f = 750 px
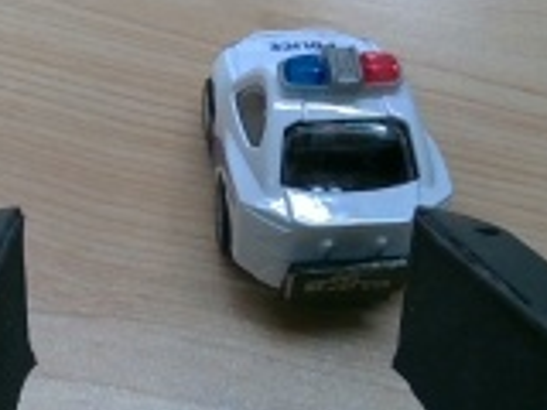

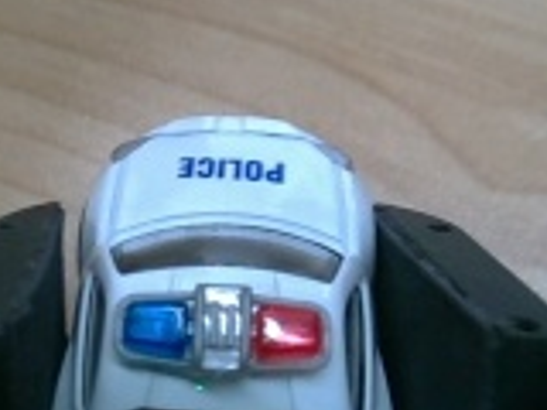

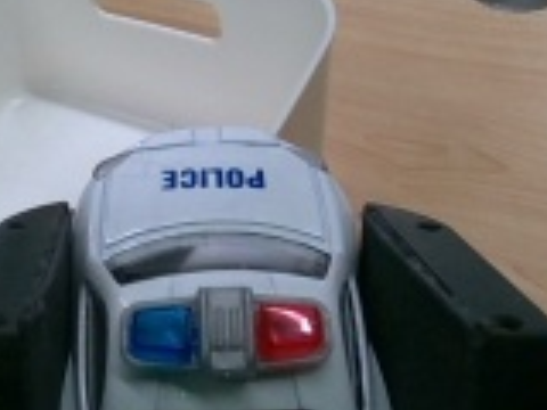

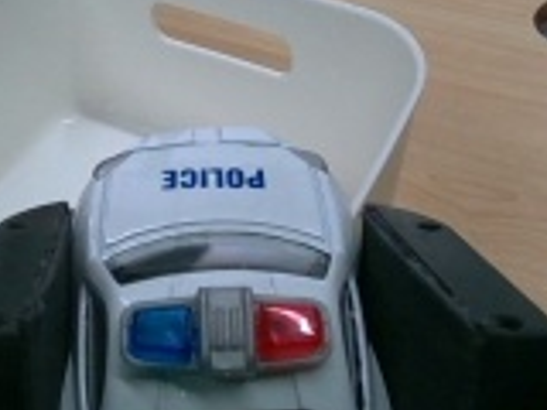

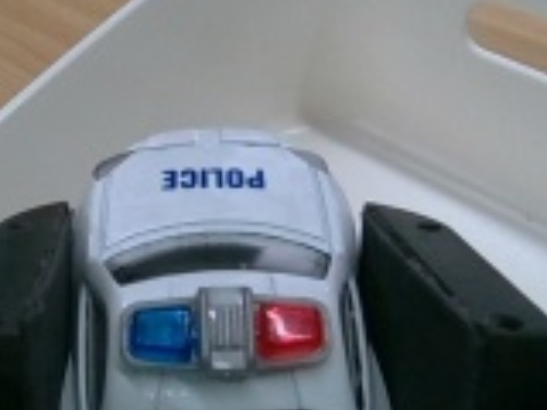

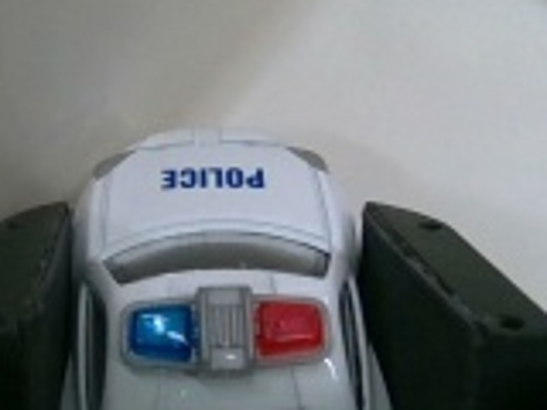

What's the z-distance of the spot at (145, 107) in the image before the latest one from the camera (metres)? The spot at (145, 107) in the image before the latest one has a depth from the camera of 0.226 m.
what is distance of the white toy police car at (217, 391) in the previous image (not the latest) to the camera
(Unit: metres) From the look of it, the white toy police car at (217, 391) in the previous image (not the latest) is 0.084 m from the camera.
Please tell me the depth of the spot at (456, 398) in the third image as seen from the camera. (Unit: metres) The spot at (456, 398) in the third image is at a depth of 0.078 m.
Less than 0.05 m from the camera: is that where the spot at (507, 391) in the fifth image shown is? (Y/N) N.
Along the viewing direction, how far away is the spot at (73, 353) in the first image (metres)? The camera is separated from the spot at (73, 353) in the first image by 0.138 m.
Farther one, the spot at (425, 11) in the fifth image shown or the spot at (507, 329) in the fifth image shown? Between the spot at (425, 11) in the fifth image shown and the spot at (507, 329) in the fifth image shown, the greater distance from the camera belongs to the spot at (425, 11) in the fifth image shown.
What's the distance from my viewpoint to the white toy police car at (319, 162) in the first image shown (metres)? From where the picture was taken, the white toy police car at (319, 162) in the first image shown is about 0.135 m away.
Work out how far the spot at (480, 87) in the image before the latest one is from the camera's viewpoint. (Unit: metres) In camera coordinates, the spot at (480, 87) in the image before the latest one has a depth of 0.248 m.
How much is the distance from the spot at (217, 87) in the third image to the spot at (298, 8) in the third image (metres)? Between the spot at (217, 87) in the third image and the spot at (298, 8) in the third image, the distance is 0.064 m.
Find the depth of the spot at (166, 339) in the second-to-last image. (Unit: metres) The spot at (166, 339) in the second-to-last image lies at roughly 0.084 m from the camera.
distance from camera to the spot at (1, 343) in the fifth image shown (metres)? From the look of it, the spot at (1, 343) in the fifth image shown is 0.068 m from the camera.
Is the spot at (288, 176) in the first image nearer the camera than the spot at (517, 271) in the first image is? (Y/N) N.
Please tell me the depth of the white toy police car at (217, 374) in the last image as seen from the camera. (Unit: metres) The white toy police car at (217, 374) in the last image lies at roughly 0.084 m from the camera.
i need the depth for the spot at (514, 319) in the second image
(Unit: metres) Measured from the camera, the spot at (514, 319) in the second image is 0.076 m away.
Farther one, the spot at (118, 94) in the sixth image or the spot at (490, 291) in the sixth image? Comparing the spot at (490, 291) in the sixth image and the spot at (118, 94) in the sixth image, the more distant object is the spot at (118, 94) in the sixth image.
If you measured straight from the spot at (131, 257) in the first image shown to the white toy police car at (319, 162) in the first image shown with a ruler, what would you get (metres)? distance from the spot at (131, 257) in the first image shown to the white toy police car at (319, 162) in the first image shown is roughly 0.045 m
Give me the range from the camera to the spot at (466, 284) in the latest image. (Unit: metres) The distance between the lens and the spot at (466, 284) in the latest image is 0.083 m.
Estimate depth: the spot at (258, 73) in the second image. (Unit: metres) The depth of the spot at (258, 73) in the second image is 0.130 m.
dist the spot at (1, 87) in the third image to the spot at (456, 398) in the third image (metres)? The estimated distance from the spot at (456, 398) in the third image to the spot at (1, 87) in the third image is 0.347 m.
